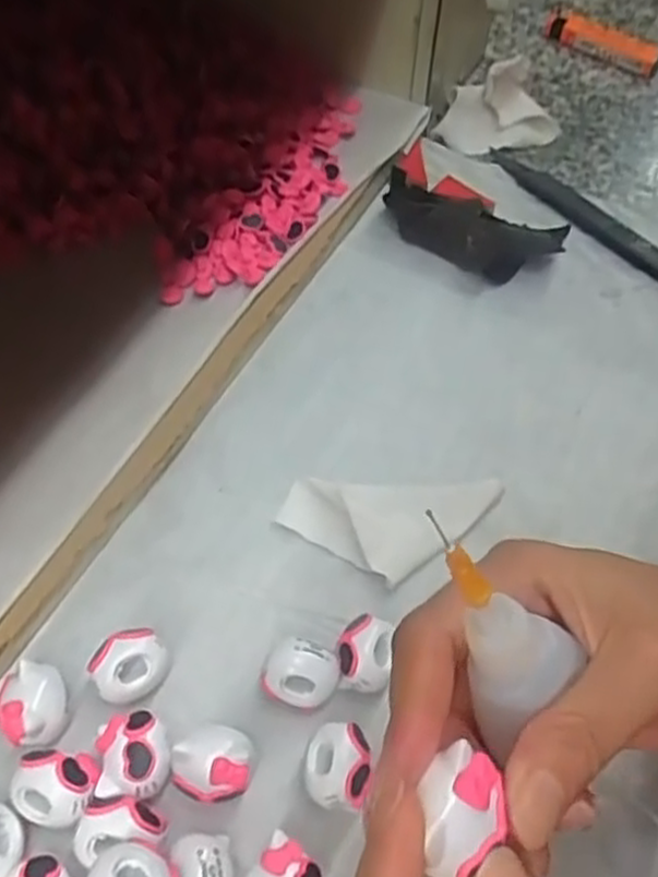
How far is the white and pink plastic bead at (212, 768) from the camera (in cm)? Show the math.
Endpoints: (170, 761), (253, 761)
True size ≈ 2.6 cm
Size in pixels = 253 − 170 = 83 px
Focal length ≈ 830 px
Depth = focal length × true size ÷ size in pixels = 830 × 2.6 ÷ 83 = 26.0 cm
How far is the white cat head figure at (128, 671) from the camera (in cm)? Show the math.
Endpoints: (97, 692), (164, 645)
True size ≈ 2.7 cm
Size in pixels = √((164 − 97)² + (692 − 645)²) = 82 px
Depth = focal length × true size ÷ size in pixels = 830 × 2.7 ÷ 82 = 27.3 cm
